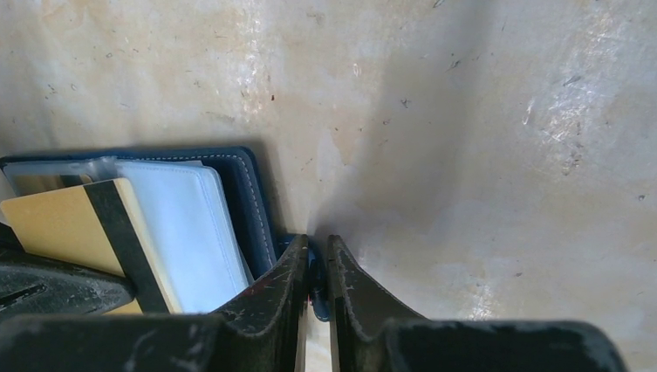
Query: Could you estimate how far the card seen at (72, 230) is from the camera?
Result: Looks like 17.0 cm.
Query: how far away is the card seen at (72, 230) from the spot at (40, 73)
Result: About 7.1 cm apart.
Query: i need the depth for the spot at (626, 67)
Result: About 9.5 cm from the camera.
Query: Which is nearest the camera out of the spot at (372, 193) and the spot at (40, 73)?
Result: the spot at (372, 193)
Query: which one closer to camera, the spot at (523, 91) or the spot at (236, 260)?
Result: Pretty sure it's the spot at (523, 91).
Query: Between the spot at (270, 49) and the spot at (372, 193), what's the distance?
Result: 6.1 cm or so.
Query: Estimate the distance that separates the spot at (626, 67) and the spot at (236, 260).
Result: Around 14.3 cm, point to point.
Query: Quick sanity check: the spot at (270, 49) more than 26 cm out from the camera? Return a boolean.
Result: False
